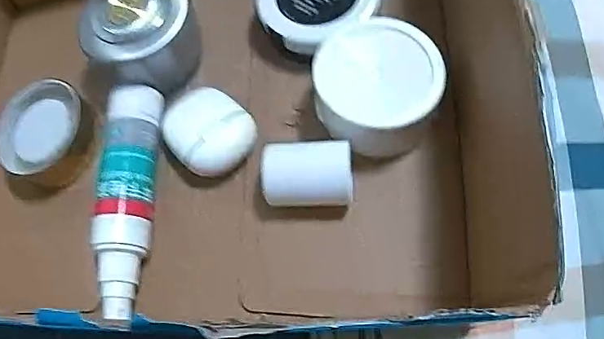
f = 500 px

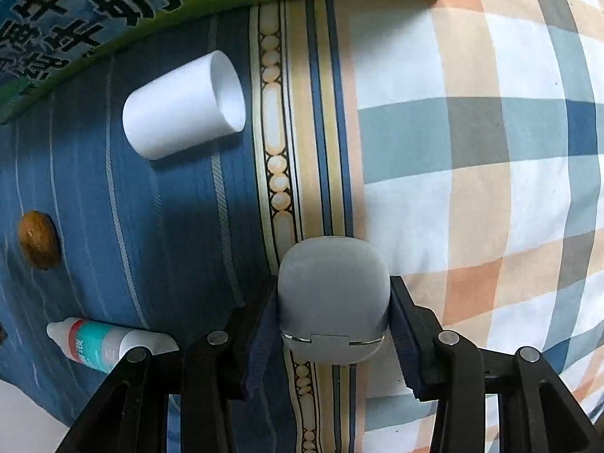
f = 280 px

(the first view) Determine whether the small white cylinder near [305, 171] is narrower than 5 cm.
Yep.
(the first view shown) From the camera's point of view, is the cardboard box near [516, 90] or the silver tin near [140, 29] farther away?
silver tin
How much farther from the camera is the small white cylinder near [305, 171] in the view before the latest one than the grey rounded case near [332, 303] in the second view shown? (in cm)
14.0
